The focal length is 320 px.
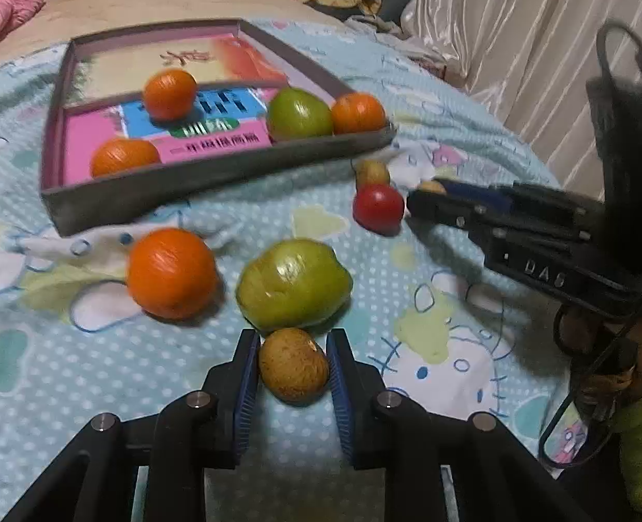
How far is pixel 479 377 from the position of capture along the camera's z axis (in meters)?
0.14

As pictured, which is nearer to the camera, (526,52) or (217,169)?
(217,169)

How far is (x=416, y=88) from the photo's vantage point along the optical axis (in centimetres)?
37.5

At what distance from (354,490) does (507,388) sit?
0.10 m

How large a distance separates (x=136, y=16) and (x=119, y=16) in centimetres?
3.8

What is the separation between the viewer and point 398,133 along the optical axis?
26.2cm

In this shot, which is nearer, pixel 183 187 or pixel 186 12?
pixel 183 187

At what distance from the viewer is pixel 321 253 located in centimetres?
13.3

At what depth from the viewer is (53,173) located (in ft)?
0.41

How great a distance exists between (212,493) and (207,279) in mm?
84

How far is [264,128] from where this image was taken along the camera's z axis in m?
0.22

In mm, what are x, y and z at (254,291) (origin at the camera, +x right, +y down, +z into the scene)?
(-26, 12, 124)

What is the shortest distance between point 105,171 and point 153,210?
0.03m

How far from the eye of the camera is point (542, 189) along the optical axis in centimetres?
18.0

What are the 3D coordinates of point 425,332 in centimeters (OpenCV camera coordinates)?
(5.6, 3.8, 15.9)

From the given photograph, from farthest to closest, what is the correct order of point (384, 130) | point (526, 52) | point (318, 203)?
point (526, 52) > point (384, 130) > point (318, 203)

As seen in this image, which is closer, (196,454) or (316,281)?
(196,454)

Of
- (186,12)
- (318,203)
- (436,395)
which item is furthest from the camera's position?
(186,12)

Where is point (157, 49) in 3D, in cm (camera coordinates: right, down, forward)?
(-17.1, -22.9, 25.3)

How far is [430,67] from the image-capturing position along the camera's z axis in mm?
1189

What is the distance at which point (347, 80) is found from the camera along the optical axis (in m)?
0.31

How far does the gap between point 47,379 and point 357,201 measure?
0.18 meters

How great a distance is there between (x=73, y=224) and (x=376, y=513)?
0.606 feet
